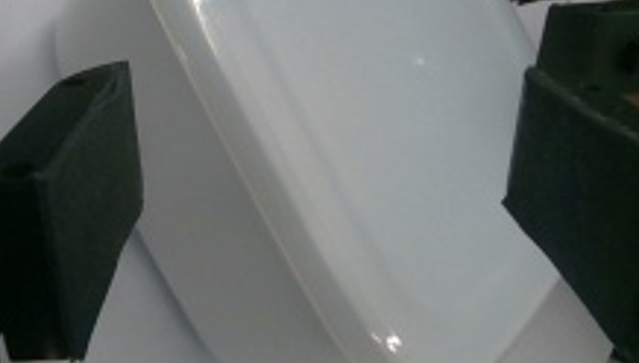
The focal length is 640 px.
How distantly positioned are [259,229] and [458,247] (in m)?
0.044

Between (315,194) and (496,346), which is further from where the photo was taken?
(496,346)

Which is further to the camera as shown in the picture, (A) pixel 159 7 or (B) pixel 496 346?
(B) pixel 496 346

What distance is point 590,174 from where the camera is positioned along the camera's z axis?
0.284 feet

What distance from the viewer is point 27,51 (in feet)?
0.489

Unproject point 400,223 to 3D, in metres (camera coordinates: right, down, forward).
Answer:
(0.015, 0.008, 0.126)

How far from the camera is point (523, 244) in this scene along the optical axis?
15.2 centimetres

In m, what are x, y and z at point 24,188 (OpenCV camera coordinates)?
(-0.033, 0.001, 0.069)

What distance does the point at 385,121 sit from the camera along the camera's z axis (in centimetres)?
13.2

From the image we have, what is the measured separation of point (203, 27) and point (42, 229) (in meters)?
0.048

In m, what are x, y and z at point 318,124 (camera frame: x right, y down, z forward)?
(0.000, -0.011, 0.118)

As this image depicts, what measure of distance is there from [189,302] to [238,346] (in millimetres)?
16

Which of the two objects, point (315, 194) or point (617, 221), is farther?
point (315, 194)

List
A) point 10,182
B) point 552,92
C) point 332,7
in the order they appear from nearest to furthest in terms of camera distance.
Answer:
point 10,182
point 552,92
point 332,7

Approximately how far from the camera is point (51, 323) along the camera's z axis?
7.6 centimetres

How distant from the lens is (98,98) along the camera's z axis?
88mm

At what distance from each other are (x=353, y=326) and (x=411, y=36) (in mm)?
70

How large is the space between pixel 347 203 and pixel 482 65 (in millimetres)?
70

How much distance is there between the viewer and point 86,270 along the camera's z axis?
82 millimetres

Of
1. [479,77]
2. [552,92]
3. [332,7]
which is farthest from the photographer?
[479,77]

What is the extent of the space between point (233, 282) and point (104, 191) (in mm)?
52

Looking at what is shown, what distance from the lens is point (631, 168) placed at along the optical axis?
79 millimetres

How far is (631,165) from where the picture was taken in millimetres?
79
